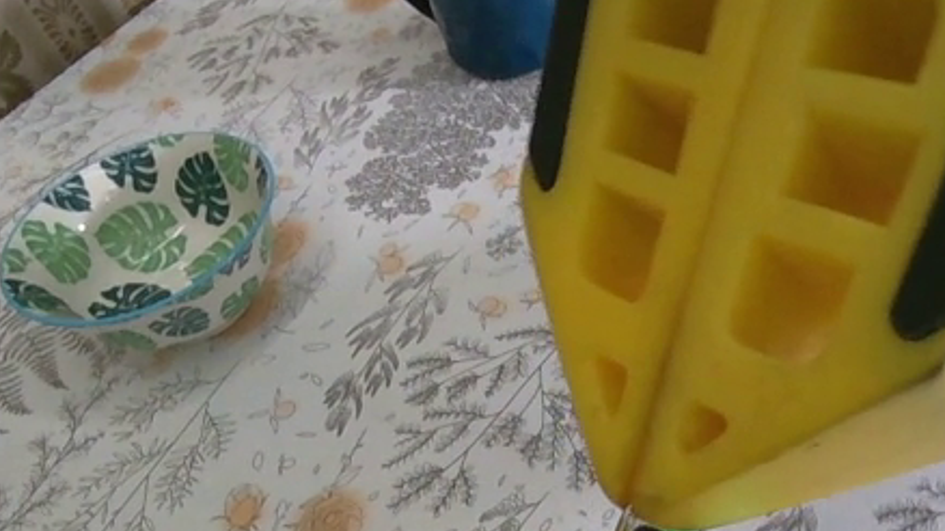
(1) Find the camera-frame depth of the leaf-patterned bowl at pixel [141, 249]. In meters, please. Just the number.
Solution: 0.412
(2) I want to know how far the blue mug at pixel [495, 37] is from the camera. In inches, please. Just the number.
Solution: 18.4
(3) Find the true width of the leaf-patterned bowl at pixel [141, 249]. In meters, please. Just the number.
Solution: 0.120
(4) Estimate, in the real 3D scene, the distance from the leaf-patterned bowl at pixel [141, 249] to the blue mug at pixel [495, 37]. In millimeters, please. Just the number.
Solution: 217
